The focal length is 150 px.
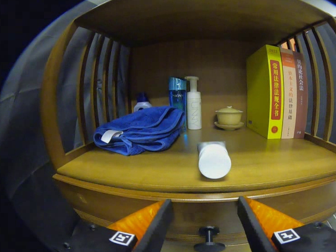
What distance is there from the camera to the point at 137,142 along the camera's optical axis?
0.906ft

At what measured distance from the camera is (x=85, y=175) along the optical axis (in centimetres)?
21.2

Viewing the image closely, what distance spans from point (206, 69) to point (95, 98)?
1.232ft

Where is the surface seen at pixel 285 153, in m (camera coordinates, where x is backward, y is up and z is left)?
(-0.202, -0.054, -0.211)

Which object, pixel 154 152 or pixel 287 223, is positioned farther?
pixel 154 152

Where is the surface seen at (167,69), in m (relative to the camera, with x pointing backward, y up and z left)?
(-0.511, 0.239, 0.014)

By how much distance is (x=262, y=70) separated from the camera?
312 millimetres

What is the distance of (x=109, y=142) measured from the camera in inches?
11.62

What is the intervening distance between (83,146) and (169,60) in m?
0.428

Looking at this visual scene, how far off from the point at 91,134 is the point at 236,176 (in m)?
0.354

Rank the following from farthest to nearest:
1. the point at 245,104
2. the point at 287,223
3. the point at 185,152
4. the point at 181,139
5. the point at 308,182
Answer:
the point at 245,104 > the point at 181,139 > the point at 185,152 > the point at 308,182 > the point at 287,223

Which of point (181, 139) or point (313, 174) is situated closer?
point (313, 174)

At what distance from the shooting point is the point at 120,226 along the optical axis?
0.083m

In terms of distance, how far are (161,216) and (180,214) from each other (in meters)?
0.052

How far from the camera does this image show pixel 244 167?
18.3cm

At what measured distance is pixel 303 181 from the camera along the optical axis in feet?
0.389

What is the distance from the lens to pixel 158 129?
0.295m

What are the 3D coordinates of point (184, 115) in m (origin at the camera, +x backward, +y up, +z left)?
(-0.382, 0.030, -0.042)

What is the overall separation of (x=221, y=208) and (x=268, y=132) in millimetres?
272

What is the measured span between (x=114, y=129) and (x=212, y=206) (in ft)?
0.853

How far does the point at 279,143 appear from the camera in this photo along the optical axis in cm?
25.5

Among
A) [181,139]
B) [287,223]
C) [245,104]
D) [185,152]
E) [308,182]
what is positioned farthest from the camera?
[245,104]

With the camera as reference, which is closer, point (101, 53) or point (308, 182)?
point (308, 182)
